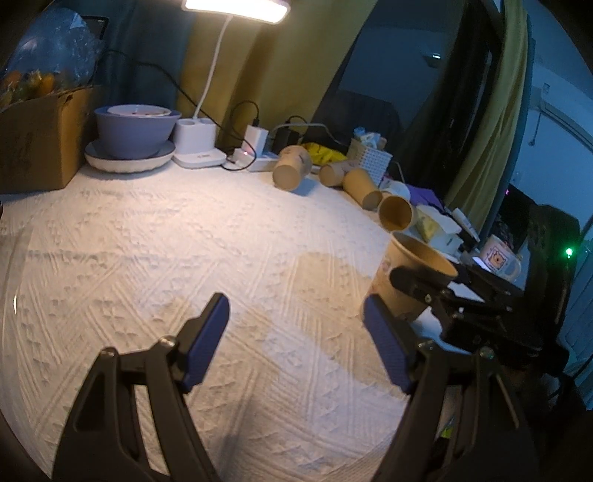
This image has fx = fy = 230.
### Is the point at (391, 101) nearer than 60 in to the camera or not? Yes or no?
Yes

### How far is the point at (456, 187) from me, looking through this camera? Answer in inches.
39.3 in

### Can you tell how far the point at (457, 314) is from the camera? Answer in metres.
0.100 m

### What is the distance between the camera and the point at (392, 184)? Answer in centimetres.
49.9 cm

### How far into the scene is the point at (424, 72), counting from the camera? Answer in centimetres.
74.4 cm

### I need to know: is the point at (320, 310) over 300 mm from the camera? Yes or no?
No

